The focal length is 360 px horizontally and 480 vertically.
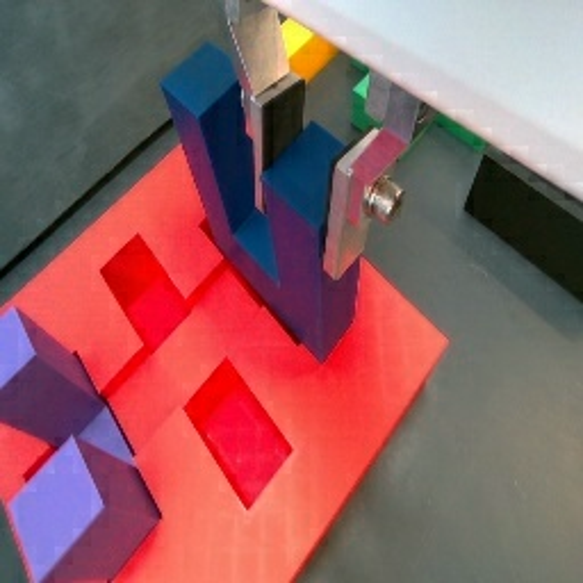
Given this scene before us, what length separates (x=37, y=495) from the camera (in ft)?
0.473

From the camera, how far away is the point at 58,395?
19.1 centimetres

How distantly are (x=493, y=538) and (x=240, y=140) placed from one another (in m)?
0.229

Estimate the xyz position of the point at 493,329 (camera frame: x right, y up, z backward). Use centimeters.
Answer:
(15.6, -2.0, -26.5)

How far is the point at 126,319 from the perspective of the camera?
236 millimetres

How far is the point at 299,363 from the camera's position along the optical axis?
0.213 metres

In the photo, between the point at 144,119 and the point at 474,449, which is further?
the point at 144,119

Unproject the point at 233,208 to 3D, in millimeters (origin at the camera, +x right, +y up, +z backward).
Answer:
(-29, 37, -203)

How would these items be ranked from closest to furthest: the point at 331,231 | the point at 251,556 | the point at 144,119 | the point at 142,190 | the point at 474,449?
the point at 331,231
the point at 251,556
the point at 474,449
the point at 142,190
the point at 144,119

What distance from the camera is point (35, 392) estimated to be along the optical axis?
0.179 metres

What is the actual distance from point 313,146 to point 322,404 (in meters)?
0.109

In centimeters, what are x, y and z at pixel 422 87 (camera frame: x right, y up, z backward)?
(2.6, 3.0, -6.8)

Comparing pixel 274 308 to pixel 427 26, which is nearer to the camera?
pixel 427 26

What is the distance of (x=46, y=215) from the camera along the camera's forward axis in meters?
0.337

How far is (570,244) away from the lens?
0.819ft

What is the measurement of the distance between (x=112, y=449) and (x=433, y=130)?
340 millimetres

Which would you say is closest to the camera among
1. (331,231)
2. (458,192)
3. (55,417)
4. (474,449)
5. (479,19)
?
(479,19)

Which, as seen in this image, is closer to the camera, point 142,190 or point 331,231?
point 331,231

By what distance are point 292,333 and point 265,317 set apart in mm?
20

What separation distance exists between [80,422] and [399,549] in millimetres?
203

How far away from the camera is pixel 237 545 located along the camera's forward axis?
0.179 m

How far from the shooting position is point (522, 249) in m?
0.281

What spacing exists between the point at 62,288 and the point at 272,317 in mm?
152
